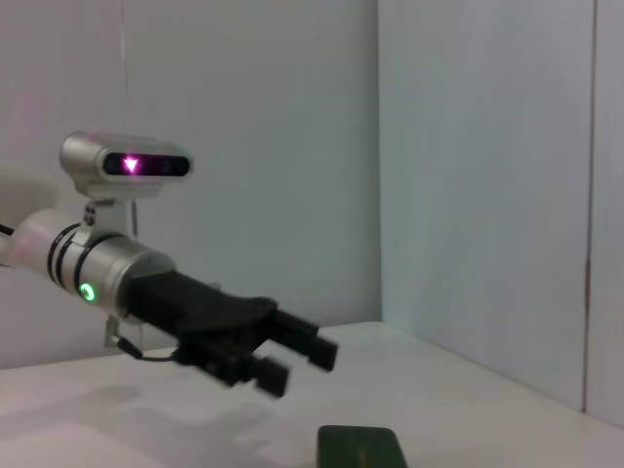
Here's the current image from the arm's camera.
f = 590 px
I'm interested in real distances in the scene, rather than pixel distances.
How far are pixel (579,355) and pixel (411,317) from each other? 297mm
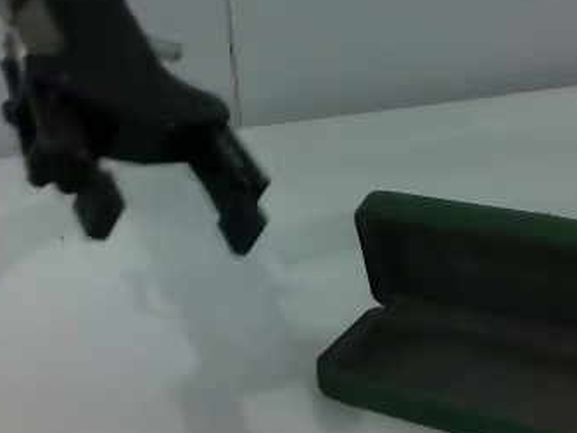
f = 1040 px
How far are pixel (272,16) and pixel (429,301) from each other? 354mm
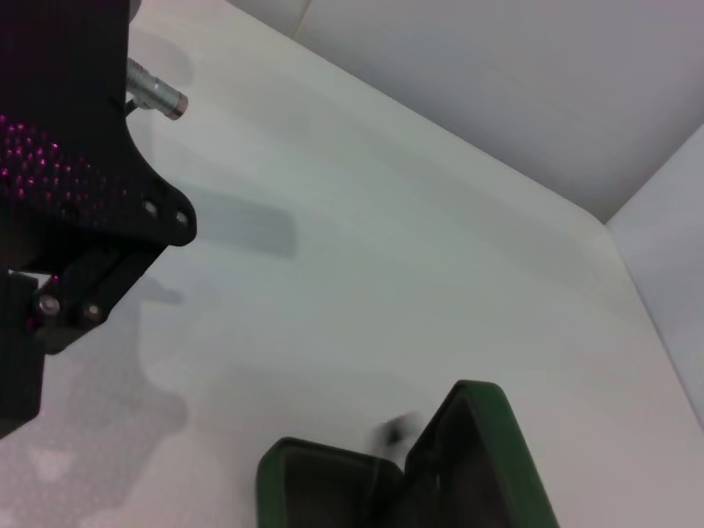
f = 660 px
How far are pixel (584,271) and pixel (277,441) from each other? 413mm
